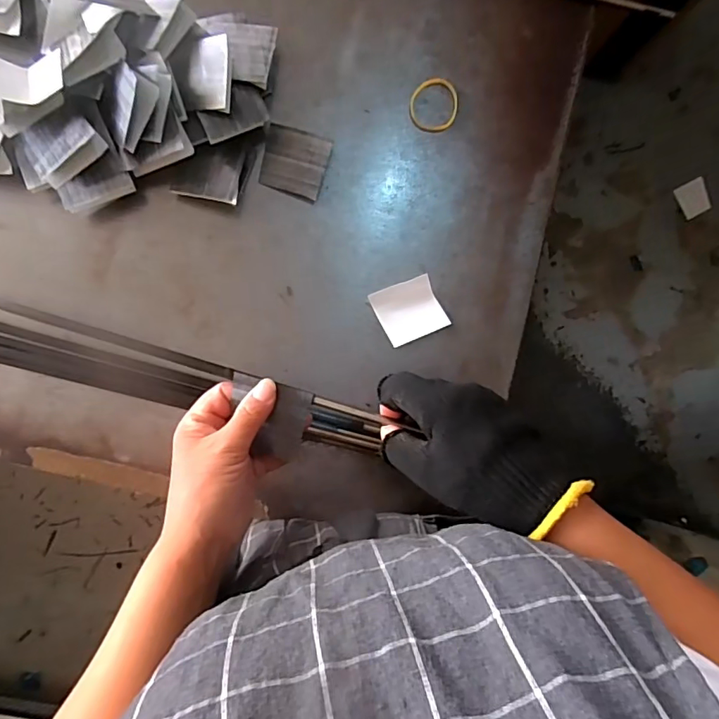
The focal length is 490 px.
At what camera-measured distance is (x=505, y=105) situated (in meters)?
0.47

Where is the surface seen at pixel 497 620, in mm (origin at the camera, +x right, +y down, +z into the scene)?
(57, 109, 206)

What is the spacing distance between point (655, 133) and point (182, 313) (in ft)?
5.25

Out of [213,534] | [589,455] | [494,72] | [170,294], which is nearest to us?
[213,534]

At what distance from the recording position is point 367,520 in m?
0.36

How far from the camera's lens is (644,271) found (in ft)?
4.76

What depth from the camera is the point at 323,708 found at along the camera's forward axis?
7.35 inches

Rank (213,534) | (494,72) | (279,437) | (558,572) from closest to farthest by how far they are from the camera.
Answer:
(558,572) → (213,534) → (279,437) → (494,72)

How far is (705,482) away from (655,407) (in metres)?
0.26

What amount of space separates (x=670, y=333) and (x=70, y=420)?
5.144 ft

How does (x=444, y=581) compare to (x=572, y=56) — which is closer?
(x=444, y=581)

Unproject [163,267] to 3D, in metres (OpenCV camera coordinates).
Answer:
(-0.168, -0.079, 0.426)

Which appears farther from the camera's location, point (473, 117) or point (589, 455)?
point (589, 455)

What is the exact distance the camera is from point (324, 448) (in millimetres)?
434

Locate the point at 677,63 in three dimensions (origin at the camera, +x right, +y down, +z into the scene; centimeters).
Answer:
(91.1, -85.1, 140.9)

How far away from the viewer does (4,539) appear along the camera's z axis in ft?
3.90

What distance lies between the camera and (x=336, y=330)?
1.459ft

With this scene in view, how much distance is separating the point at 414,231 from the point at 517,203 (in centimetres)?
10.3

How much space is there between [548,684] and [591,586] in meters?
0.06

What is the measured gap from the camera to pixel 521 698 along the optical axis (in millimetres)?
179

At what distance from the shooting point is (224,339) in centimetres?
42.8

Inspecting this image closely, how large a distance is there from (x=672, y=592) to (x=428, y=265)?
0.30 metres

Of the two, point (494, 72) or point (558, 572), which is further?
point (494, 72)
